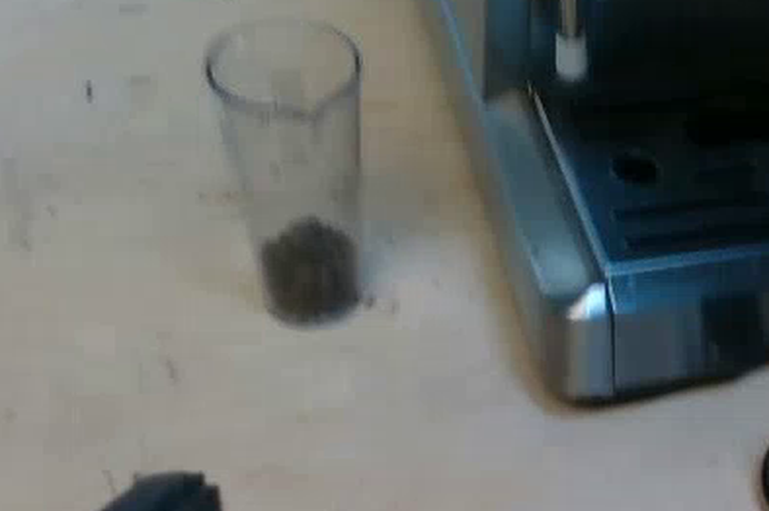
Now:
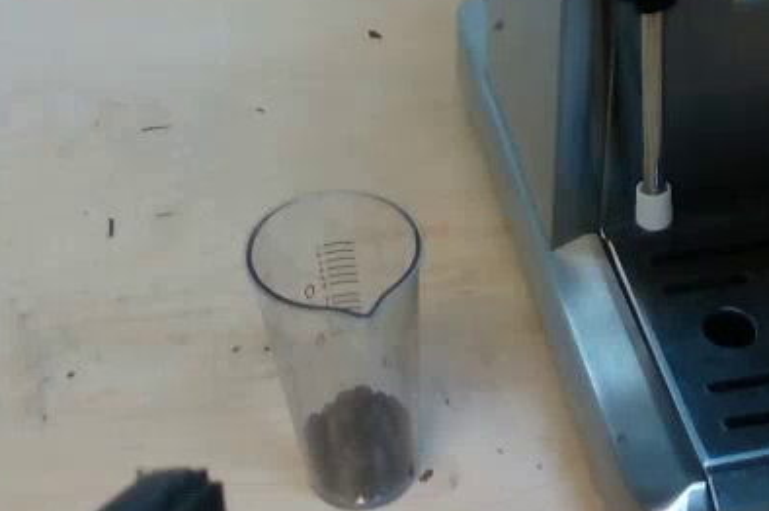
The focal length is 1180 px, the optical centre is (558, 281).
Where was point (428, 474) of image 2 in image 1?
[372, 301]
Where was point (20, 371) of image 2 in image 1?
[6, 208]
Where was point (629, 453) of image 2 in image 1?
[542, 264]
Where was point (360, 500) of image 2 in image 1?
[309, 317]
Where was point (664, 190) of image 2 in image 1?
[581, 36]
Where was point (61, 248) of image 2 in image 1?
[43, 108]
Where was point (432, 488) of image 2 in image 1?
[375, 312]
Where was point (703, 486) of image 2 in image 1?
[603, 288]
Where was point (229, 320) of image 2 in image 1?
[195, 171]
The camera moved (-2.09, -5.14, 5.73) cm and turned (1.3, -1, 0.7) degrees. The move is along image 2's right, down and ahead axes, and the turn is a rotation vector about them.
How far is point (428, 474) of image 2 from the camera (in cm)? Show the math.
In image 1: (372, 301)
Lens distortion: small
Without the rotation = (372, 301) rotated by (-1.3, 1, -0.7) degrees = (393, 330)
Disparity in y = 330 - 474 = -144 px
Pixels from centre = 330 - 281 = 49 px
Depth = (focal length * move down - pixels from centre * move ahead) / disparity = (1180 * (-5.14) - 49 * 5.73) / (-144) = (-6065.2 - 280.77) / (-144) = -6345.97 / (-144) = 44.1 cm
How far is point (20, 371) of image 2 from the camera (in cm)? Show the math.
In image 1: (6, 208)
Lens distortion: small
Without the rotation = (6, 208) rotated by (-1.3, 1, -0.7) degrees = (31, 242)
Disparity in y = 242 - 371 = -129 px
Pixels from centre = 242 - 281 = -39 px
Depth = (focal length * move down - pixels from centre * move ahead) / disparity = (1180 * (-5.14) - (-39) * 5.73) / (-129) = (-6065.2 - (-223.47)) / (-129) = -5841.73 / (-129) = 45.3 cm
